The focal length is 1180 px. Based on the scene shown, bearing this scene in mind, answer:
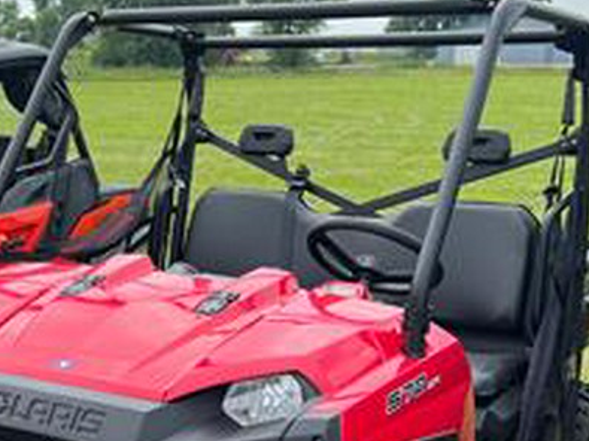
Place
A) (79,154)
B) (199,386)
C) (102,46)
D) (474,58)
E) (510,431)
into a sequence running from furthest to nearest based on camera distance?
(79,154)
(102,46)
(510,431)
(474,58)
(199,386)

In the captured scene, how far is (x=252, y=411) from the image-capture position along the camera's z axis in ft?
7.85

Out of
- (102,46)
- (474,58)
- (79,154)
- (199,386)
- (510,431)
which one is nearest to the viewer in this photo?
(199,386)

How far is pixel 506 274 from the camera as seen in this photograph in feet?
12.1

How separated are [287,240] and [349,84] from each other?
265 centimetres

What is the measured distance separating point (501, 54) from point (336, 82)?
2.10m

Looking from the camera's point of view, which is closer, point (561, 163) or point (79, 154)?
point (561, 163)

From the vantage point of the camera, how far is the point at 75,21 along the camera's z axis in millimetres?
3499

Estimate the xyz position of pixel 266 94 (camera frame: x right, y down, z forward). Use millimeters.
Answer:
(-107, -466, 4456)

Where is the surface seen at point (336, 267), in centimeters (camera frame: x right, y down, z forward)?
(12, 13, 337)

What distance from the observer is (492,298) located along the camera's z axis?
12.1ft

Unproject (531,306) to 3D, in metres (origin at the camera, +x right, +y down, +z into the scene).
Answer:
(0.73, 0.27, 3.70)

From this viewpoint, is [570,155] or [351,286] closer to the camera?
[351,286]

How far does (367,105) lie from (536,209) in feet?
23.8

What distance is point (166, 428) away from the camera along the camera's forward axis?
7.60ft

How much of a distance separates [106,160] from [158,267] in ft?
40.8

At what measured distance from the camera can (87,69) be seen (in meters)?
4.39

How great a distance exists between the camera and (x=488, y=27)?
2.81 meters

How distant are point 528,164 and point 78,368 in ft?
5.97

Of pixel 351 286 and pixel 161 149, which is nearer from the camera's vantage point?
pixel 351 286

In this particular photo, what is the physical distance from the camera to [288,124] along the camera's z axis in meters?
4.18

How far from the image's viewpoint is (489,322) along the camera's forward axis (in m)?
3.69

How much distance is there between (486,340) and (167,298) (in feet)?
4.34
